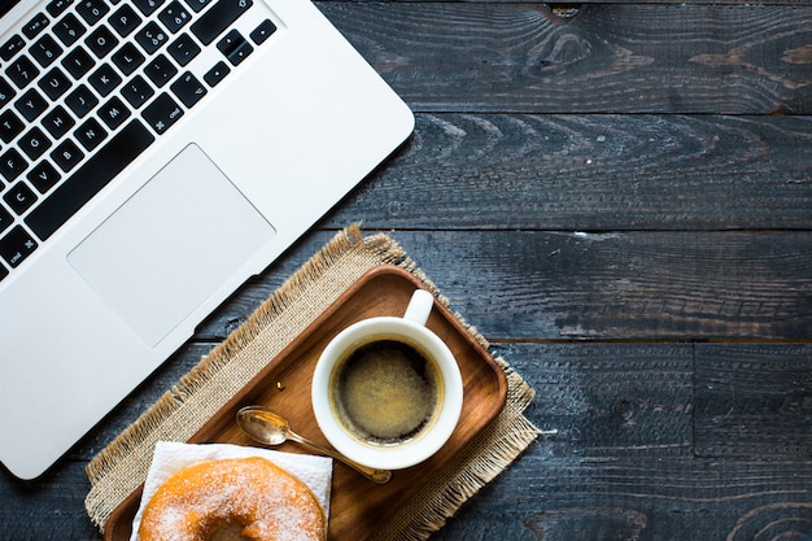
Q: Kindly provide the distance between the surface at (x=596, y=257) and the keyboard key seen at (x=90, y=179). [metres]
A: Around 0.325 m.
Q: From where this photo was taken, how far away is the silver teaspoon seen at (x=283, y=432)? [metres]
A: Around 0.787 m.
Q: how far away is the white coffee cup seen at (x=388, y=389) from the burlap cloth seen at (x=271, y=341)
[metres]
A: Around 0.086 m.
Q: Work out how far the burlap cloth seen at (x=271, y=341) is from the camera's viewpoint. [metres]
A: Around 0.818 m.
Q: Using depth, how far is the surface at (x=208, y=258) from the surface at (x=484, y=180)? [metres]
A: Around 0.187 m.
Q: What is the distance between the camera and the surface at (x=21, y=322)? [metres]
A: Around 0.765 m.
Q: Report the point-to-point distance between the silver teaspoon seen at (x=283, y=432) and the surface at (x=21, y=322). [metres]
A: Around 0.172 m.
Q: What's the depth to the white coffee cup seen at (x=388, y=389)? [metres]
A: Around 0.787 m.
